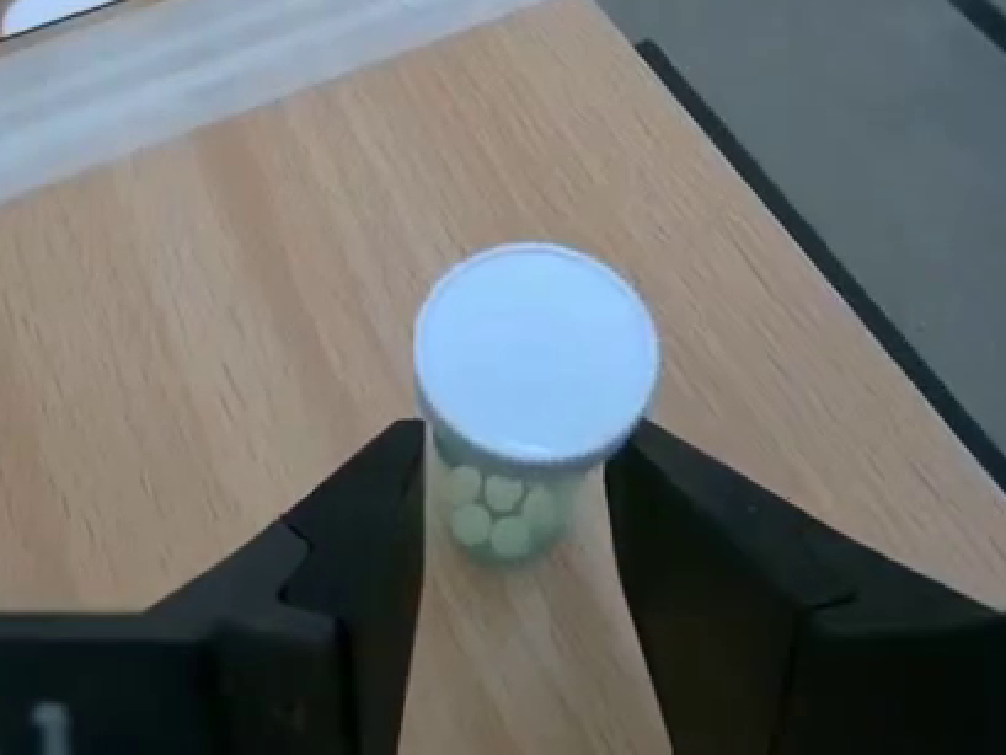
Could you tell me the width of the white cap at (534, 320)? 0.026 m
